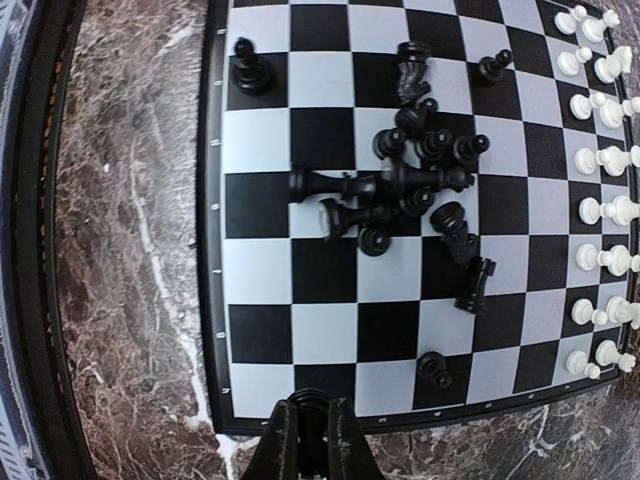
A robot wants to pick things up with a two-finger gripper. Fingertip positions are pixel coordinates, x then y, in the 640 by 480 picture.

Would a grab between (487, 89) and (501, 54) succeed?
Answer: Yes

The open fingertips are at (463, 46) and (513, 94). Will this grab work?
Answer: Yes

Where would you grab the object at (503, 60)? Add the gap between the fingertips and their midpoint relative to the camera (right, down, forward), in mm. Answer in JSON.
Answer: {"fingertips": [[454, 79], [525, 60]], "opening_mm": 53, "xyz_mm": [97, -92, 150]}

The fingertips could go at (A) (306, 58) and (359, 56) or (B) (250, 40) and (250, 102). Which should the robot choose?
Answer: B

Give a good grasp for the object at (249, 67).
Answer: [[193, 80], [311, 66]]

